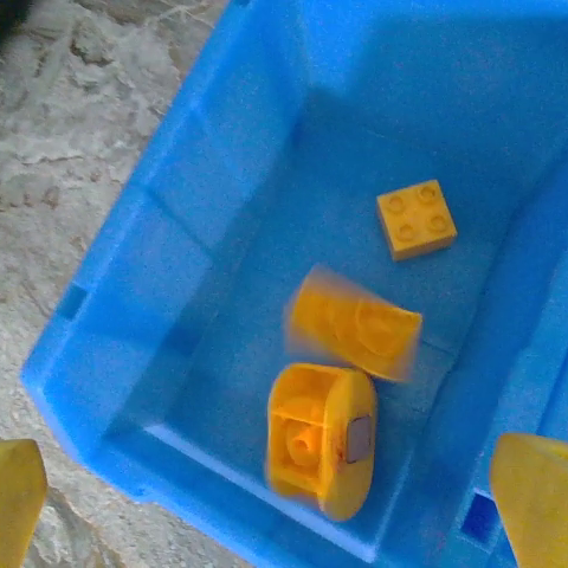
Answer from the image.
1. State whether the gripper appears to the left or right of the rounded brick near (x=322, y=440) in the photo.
left
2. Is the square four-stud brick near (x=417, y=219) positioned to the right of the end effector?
Yes
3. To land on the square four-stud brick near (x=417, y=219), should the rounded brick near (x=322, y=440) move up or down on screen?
up
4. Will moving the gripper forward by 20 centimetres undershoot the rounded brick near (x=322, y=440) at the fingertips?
No
